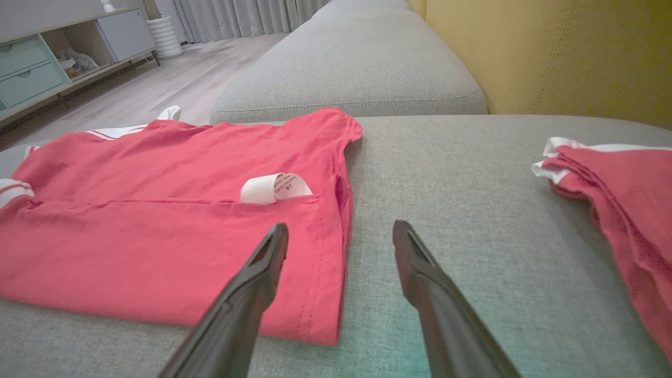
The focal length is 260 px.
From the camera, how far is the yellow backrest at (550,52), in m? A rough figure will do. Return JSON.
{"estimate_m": 0.34}
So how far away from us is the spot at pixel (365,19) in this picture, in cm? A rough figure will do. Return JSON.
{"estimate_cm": 88}
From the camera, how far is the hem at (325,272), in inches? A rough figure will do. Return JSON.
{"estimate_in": 5}
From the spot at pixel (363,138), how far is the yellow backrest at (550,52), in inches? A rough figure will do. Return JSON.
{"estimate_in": 13}
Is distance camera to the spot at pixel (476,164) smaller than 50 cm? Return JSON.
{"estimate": true}
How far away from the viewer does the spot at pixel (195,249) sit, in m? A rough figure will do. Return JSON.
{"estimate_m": 0.16}
